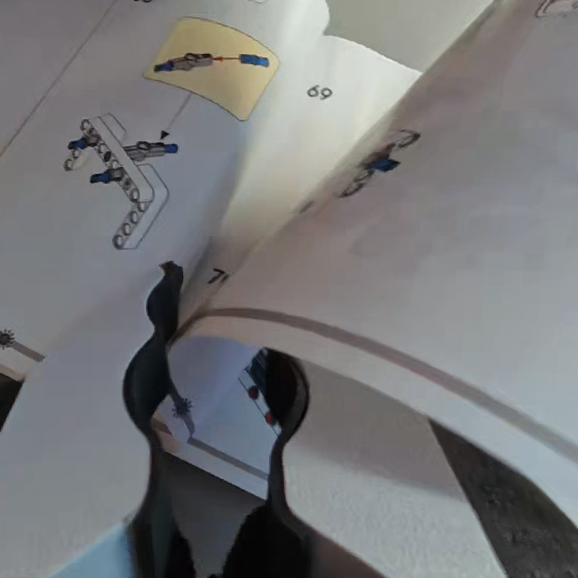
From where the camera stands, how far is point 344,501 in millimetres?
73

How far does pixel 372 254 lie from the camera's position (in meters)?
0.10

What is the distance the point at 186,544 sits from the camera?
0.16 meters

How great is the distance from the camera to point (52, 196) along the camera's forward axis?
0.565 feet

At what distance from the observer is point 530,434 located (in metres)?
0.08
